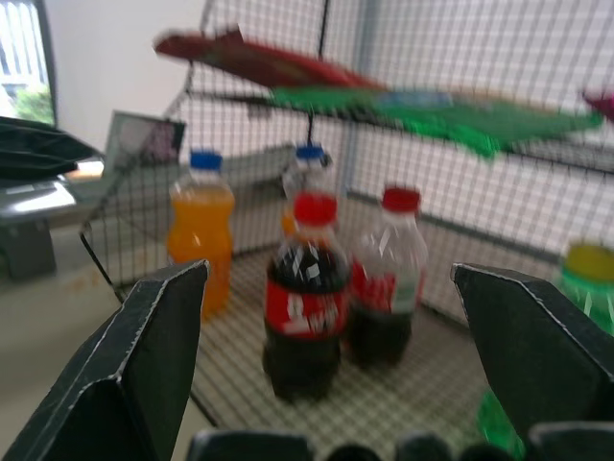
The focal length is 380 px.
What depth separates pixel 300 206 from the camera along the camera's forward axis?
251 millimetres

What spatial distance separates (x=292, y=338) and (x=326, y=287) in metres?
0.04

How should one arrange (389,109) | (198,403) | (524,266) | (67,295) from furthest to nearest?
(524,266) > (67,295) > (198,403) > (389,109)

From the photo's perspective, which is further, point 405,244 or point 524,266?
point 524,266

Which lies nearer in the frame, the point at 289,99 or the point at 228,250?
the point at 289,99

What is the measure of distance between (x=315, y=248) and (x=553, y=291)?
184 millimetres

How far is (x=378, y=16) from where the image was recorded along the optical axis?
828 mm

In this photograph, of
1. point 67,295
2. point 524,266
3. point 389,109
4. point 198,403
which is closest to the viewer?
point 389,109

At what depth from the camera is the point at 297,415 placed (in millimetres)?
280

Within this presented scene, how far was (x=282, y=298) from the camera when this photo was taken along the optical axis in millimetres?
253

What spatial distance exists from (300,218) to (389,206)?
0.08 metres

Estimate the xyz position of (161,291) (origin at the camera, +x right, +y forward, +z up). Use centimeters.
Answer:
(-2.7, 7.2, -1.1)

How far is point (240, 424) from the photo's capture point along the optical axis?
0.880 ft

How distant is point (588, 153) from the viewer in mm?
171

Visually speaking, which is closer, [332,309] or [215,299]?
[332,309]

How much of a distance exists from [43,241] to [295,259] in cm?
30.8

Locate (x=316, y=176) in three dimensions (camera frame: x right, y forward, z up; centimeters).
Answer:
(1.5, 41.1, 5.9)

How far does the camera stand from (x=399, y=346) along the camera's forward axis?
1.050 feet

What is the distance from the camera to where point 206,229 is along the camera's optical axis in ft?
1.08

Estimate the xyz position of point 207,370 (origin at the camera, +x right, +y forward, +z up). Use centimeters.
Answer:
(-7.8, 30.9, -11.4)

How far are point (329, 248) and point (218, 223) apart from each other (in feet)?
0.41

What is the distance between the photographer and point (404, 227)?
289mm

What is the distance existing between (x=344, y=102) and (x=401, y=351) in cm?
21.5
